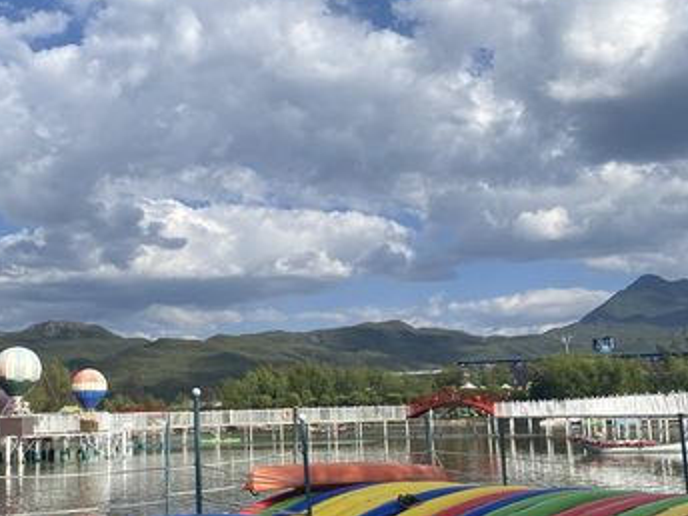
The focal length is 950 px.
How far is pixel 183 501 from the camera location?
2955 centimetres

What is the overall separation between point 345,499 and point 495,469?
2554cm

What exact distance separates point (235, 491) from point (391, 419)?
26.5 m

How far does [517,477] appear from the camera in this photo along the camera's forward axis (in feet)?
114

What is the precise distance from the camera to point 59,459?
69.2 m

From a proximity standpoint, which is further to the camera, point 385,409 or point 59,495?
point 385,409

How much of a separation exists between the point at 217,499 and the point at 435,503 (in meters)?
18.6

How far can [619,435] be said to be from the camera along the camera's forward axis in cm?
7539

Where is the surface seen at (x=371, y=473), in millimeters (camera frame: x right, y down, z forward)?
(491, 3957, 17264)

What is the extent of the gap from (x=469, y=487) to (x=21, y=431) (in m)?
48.8

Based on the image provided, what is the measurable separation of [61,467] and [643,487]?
42223mm

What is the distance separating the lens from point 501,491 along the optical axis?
13.2m

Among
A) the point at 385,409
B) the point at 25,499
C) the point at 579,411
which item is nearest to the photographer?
the point at 25,499

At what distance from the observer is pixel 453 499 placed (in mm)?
12986

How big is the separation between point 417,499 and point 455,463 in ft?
106

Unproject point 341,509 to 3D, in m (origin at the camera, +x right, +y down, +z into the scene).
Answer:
(-0.05, 3.84, 14.30)

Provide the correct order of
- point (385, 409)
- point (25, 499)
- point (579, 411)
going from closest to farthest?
point (25, 499), point (579, 411), point (385, 409)

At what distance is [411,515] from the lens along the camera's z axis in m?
12.8

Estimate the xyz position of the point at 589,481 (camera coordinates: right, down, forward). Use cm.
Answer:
(860, 790, 3373)

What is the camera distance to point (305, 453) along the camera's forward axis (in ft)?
48.0

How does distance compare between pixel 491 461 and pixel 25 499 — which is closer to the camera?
pixel 25 499

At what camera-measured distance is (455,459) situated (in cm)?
4779
